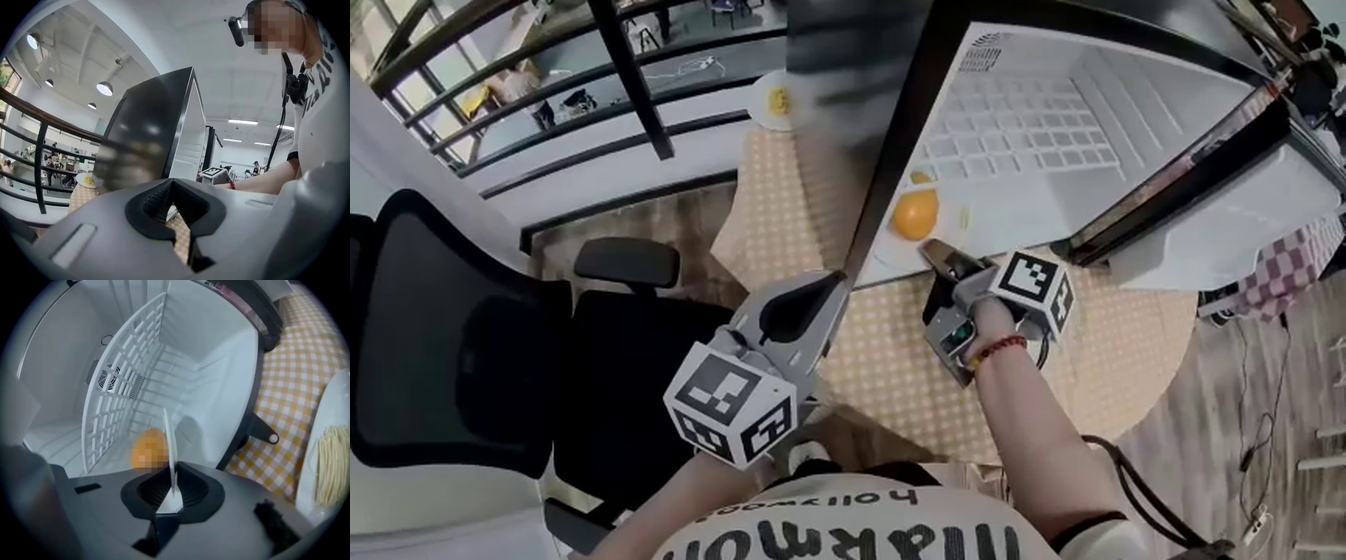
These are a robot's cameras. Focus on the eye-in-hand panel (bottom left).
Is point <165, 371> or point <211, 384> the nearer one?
point <211, 384>
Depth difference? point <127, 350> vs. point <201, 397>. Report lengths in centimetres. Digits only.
2.7
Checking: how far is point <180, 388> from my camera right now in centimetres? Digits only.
26.5
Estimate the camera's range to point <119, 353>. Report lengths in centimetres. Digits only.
9.2
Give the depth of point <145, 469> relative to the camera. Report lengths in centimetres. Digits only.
7.5
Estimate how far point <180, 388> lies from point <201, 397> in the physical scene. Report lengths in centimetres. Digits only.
11.8
